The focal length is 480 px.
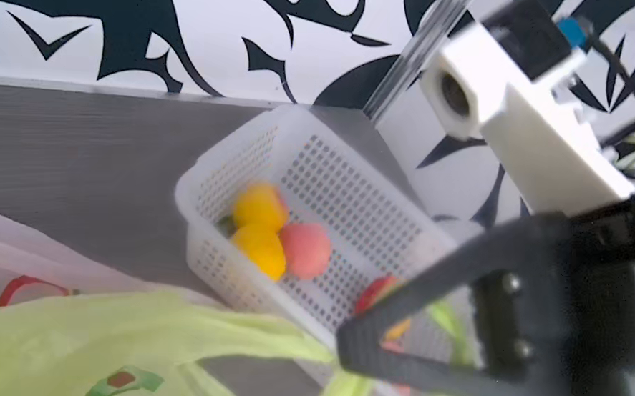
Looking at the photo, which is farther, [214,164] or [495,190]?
[495,190]

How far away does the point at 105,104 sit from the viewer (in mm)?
605

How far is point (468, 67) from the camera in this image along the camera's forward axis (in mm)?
178

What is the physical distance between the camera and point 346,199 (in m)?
0.637

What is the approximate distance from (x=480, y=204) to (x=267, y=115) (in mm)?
446

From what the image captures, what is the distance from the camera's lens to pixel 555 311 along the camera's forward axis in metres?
0.155

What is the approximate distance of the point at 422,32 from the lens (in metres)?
0.894

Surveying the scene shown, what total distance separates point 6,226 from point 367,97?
28.46 inches

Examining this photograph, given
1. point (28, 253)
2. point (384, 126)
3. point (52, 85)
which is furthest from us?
point (384, 126)

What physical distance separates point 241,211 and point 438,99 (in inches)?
14.24

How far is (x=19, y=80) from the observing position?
0.568 metres

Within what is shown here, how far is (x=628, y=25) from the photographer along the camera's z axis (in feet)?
2.231

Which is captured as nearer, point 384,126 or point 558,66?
point 558,66

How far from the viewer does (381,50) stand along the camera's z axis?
0.889m

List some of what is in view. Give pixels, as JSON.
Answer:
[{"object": "white mesh basket", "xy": [351, 184]}]

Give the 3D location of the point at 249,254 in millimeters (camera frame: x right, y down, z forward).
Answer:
(-69, 55, 487)

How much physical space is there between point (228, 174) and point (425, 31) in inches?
20.88

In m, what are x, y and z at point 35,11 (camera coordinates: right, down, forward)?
(-0.308, -0.188, 0.535)
